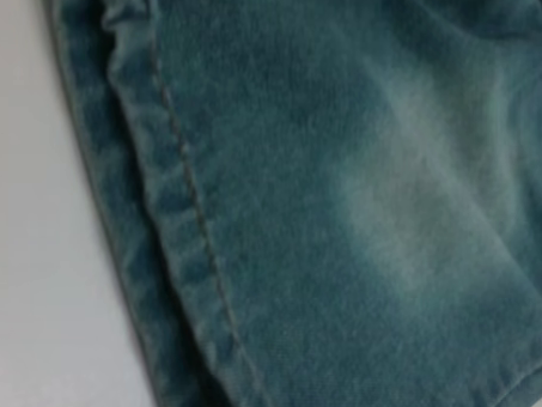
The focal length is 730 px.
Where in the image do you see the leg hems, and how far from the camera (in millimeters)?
(132, 225), 153 millimeters

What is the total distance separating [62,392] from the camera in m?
0.14

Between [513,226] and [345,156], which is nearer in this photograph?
[345,156]

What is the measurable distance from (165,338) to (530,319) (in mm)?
211

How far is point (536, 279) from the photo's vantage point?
1.108 ft

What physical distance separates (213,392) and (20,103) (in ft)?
0.25

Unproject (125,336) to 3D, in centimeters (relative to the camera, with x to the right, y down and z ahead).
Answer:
(-3.1, 2.8, 15.2)

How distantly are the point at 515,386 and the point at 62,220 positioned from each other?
0.22 m

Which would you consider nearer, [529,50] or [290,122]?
[290,122]

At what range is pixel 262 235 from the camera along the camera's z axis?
0.18 metres

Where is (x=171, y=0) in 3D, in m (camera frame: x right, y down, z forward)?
(-0.023, -0.047, 0.168)

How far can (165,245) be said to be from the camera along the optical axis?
158 millimetres

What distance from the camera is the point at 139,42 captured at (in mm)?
158

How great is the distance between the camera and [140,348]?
0.15m

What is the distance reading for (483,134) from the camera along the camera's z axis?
30.3 cm

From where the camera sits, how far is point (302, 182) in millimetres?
200

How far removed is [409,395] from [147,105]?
13.2cm

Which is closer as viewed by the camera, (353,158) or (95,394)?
(95,394)
